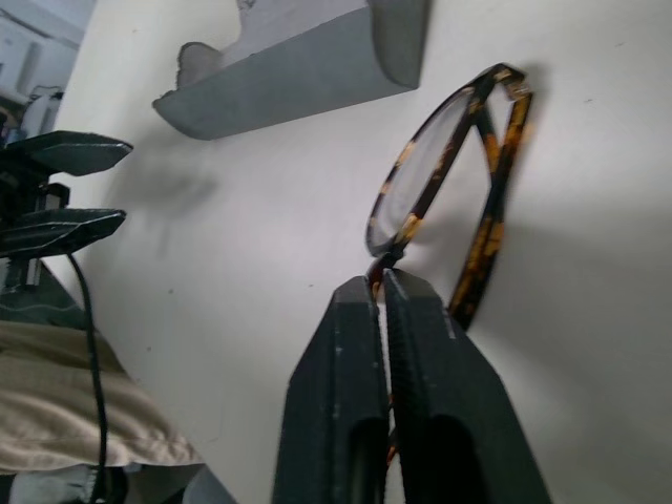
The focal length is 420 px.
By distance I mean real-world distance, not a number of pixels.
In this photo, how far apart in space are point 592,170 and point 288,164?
119mm

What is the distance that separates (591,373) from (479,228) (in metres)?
0.04

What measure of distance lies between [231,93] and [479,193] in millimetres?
124

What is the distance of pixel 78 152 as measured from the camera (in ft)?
0.68

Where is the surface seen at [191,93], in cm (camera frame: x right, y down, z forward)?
(-6.7, -7.6, 19.8)

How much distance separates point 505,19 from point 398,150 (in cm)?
5.0

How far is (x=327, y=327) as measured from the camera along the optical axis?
7.4 centimetres

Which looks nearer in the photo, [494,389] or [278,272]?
[494,389]

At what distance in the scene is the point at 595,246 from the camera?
9.6 cm

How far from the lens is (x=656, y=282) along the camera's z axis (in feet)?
0.29

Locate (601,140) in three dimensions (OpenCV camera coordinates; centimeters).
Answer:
(6.6, -2.7, 10.0)

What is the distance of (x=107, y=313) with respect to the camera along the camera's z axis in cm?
28.2

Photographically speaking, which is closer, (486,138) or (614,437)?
(614,437)

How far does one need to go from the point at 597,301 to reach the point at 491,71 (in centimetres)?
6.7

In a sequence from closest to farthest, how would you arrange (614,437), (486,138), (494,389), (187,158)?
(494,389), (614,437), (486,138), (187,158)

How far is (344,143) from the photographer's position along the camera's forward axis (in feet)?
0.53

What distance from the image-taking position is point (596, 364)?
91 millimetres

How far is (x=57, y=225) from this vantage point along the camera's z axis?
0.617 feet

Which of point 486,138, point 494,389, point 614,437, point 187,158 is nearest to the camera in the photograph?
point 494,389

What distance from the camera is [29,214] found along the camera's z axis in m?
0.19

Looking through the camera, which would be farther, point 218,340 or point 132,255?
point 132,255

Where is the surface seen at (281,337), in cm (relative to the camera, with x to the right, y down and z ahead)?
(-1.9, 3.4, 16.3)

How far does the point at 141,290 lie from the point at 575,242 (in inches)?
9.39
